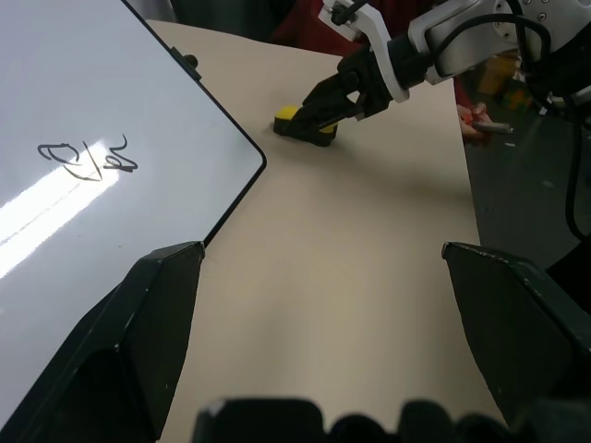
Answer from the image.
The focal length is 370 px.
Question: What's nearer the camera in this picture, the spot at pixel (340, 189) or the spot at pixel (493, 387)?
Answer: spot at pixel (493, 387)

Question: Camera-to-spot at pixel (550, 340) range in cm?
Answer: 6.3

Question: Give me the range from the camera to the spot at pixel (562, 351). Answer in cm.
Answer: 6.0

Question: Okay, the spot at pixel (233, 133) versus the spot at pixel (143, 30): which one's closer to the camera?
Answer: spot at pixel (143, 30)

Question: How far away does the spot at pixel (537, 67) sit from the point where this was shot in cm?
Answer: 27.2

Question: If you measured straight from the spot at pixel (493, 387) to the spot at pixel (143, 30) with a ruler, what would you get in cm?
Answer: 31.2

